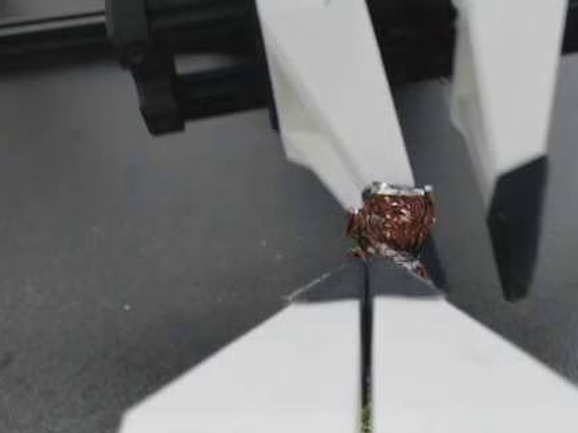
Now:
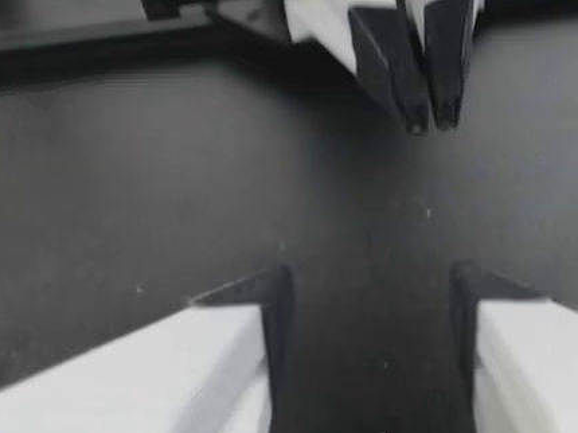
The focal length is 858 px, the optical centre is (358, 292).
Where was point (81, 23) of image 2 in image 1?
[67, 5]
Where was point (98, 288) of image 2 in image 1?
[91, 304]
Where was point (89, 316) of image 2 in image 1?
[82, 335]
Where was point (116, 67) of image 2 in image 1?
[104, 55]
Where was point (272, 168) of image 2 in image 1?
[272, 168]
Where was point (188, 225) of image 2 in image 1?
[185, 232]
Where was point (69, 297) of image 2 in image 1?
[61, 314]
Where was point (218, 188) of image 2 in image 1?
[215, 191]
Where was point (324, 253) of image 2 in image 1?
[329, 263]
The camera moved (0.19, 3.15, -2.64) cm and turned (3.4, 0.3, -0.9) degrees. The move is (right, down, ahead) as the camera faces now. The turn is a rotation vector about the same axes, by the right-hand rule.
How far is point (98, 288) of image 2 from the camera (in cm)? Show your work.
Same point in image 1: (91, 304)
Lens distortion: small
Corrected for the turn = (91, 304) rotated by (-3.4, -0.3, 0.9) degrees = (85, 351)
Parallax in y = 351 - 288 = 63 px
Pixels from centre = 351 - 292 = 59 px
Depth = (focal length * move down - pixels from centre * move ahead) / parallax = (858 * 3.15 - 59 * (-2.64)) / 63 = (2702.7 - (-155.76)) / 63 = 2858.46 / 63 = 45.4 cm
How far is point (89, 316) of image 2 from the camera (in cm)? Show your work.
Same point in image 1: (82, 335)
Lens distortion: small
Corrected for the turn = (82, 335) rotated by (-3.4, -0.3, 0.9) degrees = (75, 382)
Parallax in y = 382 - 316 = 66 px
Pixels from centre = 382 - 292 = 90 px
Depth = (focal length * move down - pixels from centre * move ahead) / parallax = (858 * 3.15 - 90 * (-2.64)) / 66 = (2702.7 - (-237.6)) / 66 = 2940.3 / 66 = 44.6 cm
